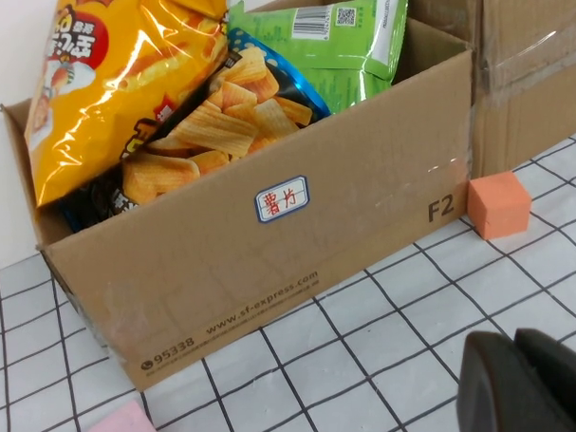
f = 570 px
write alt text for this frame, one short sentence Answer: An open cardboard box holding bags of snacks sits on a white surface with a black grid.
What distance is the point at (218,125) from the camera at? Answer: roughly 39.5 centimetres
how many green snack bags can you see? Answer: just one
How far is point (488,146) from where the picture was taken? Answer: roughly 48.2 centimetres
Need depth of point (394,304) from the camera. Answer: roughly 43.3 centimetres
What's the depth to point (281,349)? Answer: roughly 41.9 centimetres
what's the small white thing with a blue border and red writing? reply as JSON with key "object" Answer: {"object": "label sticker"}
